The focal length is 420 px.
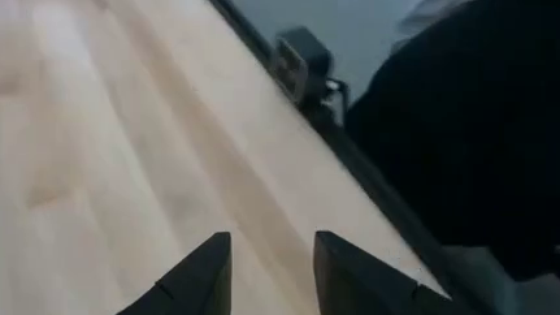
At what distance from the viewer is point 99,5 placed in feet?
1.460

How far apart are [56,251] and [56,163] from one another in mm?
79

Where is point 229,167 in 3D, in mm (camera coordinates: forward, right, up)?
(332, -41, -8)

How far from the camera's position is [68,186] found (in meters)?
0.315

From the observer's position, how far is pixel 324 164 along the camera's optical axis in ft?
1.110

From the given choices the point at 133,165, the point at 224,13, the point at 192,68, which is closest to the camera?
the point at 133,165

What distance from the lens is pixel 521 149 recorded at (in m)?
0.537

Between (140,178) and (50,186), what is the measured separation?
7.2 cm

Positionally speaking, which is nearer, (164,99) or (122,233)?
(122,233)

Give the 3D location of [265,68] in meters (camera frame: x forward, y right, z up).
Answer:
(0.396, -0.014, 0.083)

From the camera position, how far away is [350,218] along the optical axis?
0.312 meters

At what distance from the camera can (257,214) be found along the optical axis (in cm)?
31.0

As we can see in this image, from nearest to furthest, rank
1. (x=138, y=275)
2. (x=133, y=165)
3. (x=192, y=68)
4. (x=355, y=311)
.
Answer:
1. (x=355, y=311)
2. (x=138, y=275)
3. (x=133, y=165)
4. (x=192, y=68)

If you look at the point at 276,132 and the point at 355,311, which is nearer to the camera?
the point at 355,311

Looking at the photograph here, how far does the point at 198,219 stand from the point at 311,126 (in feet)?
0.407

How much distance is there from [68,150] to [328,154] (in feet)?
0.703

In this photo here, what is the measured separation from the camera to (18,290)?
0.266 m

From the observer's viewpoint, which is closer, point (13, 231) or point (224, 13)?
point (13, 231)

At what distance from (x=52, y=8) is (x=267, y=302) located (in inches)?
15.37

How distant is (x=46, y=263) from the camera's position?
0.278 m

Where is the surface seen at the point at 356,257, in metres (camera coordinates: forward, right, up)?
(0.091, 0.016, -0.021)

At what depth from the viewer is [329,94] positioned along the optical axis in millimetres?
339
